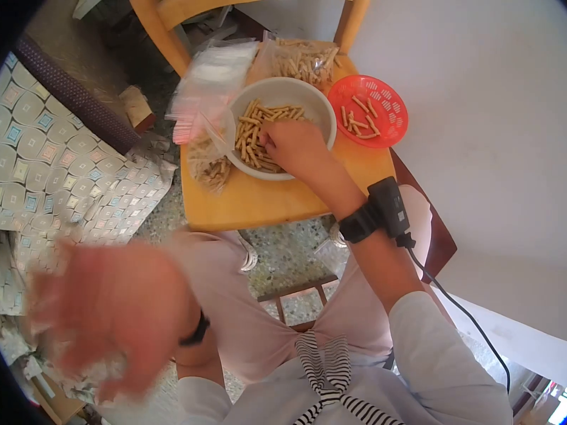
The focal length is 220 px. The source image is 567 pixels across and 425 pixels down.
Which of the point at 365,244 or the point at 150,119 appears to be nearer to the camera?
the point at 365,244

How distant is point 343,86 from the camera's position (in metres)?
0.369

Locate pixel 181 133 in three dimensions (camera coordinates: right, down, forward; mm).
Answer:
(-209, -157, 386)

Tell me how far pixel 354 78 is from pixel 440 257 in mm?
652

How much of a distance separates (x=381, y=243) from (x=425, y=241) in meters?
0.127

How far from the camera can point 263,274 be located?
2.687 feet

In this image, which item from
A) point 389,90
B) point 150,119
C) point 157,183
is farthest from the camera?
point 157,183

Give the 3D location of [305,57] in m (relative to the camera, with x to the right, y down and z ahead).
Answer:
(0.035, -0.295, 0.337)

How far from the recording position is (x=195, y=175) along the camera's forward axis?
1.183ft

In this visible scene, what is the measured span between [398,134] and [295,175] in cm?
23.5

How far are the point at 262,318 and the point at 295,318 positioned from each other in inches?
19.74

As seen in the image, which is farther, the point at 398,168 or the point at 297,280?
the point at 297,280

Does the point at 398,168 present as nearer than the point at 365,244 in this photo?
No

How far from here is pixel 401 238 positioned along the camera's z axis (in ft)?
0.786

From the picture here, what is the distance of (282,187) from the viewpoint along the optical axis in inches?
15.56

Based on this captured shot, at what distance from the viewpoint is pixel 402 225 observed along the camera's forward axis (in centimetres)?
23.4

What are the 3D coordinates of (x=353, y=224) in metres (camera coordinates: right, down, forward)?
(0.087, 0.015, 0.261)

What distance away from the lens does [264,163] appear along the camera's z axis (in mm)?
378

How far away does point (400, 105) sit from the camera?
36.1 cm

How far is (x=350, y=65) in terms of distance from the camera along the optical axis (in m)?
0.420

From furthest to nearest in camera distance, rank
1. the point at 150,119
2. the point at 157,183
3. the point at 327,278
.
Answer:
1. the point at 327,278
2. the point at 157,183
3. the point at 150,119

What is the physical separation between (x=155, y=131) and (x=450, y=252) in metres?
1.254

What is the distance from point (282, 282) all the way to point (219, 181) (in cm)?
55.2
